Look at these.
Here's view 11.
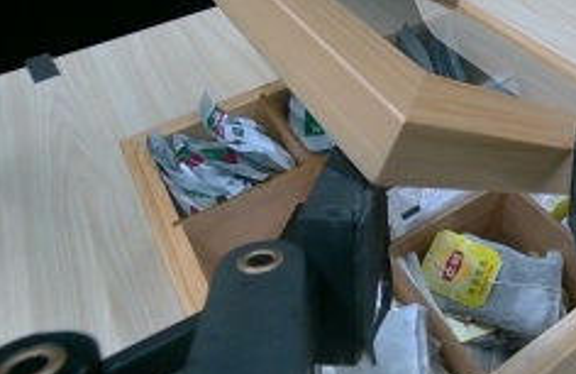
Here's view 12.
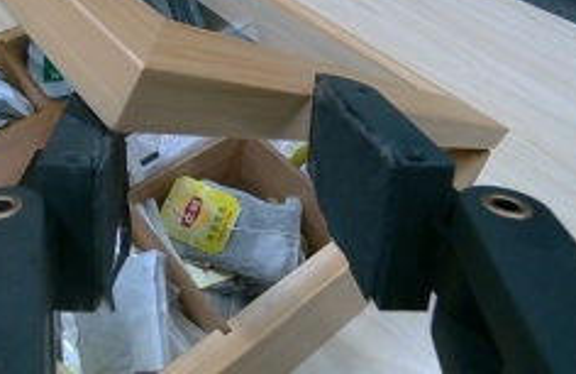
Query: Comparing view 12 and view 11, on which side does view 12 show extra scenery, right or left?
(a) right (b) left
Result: a
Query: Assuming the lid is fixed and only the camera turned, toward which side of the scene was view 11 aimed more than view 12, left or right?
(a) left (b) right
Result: a
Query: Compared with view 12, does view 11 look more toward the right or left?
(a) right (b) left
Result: b
